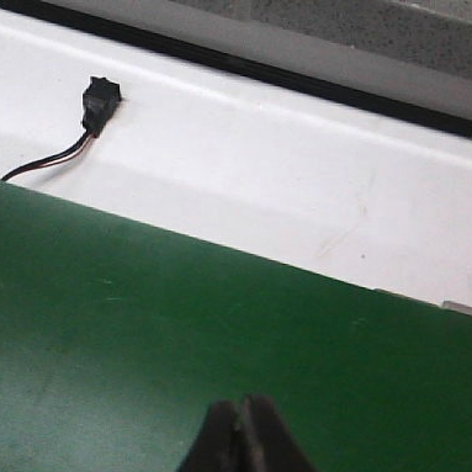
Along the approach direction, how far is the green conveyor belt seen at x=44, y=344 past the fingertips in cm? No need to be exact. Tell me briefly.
15 cm more.
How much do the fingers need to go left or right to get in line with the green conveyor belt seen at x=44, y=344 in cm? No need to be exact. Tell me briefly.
9 cm to the left.
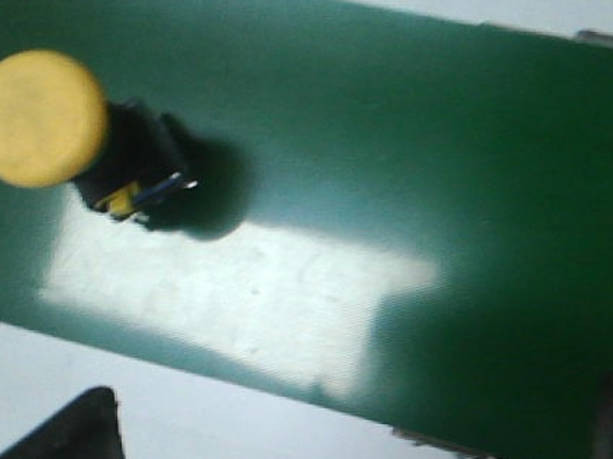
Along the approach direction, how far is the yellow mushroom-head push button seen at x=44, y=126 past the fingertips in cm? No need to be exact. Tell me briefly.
8 cm more.
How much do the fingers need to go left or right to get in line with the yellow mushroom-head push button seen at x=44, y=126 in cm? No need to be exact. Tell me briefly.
8 cm to the left.
